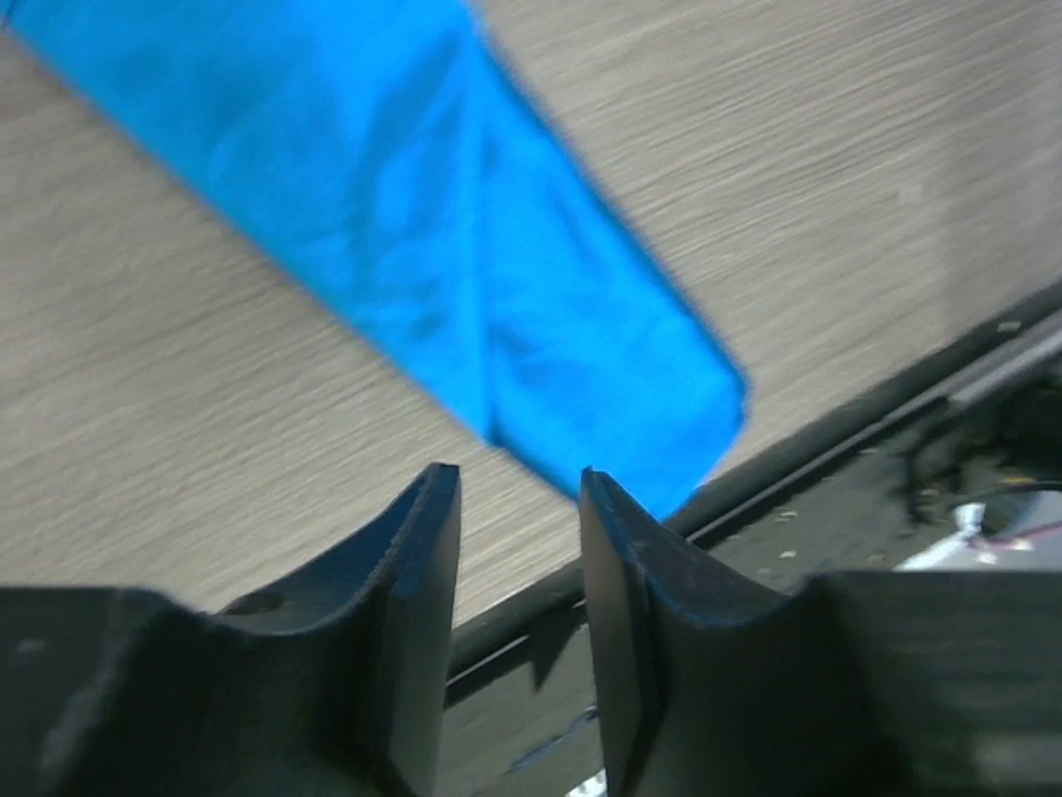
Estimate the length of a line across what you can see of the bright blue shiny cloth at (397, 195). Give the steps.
Physical size ≈ 8.6 cm
Edge pixels: (313, 293), (503, 73)
Size in pixels = √((503 - 313)² + (293 - 73)²) = 291 px
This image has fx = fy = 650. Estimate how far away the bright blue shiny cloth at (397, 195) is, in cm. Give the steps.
Depth = focal length · physical size / size in pixels = 650 · 8.6 / 291 = 19.2 cm
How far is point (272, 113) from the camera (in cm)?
16.4
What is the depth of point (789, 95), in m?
0.257
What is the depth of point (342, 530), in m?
0.242
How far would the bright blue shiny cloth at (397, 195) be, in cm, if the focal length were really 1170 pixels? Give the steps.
Depth = focal length · physical size / size in pixels = 1170 · 8.6 / 291 = 34.6 cm
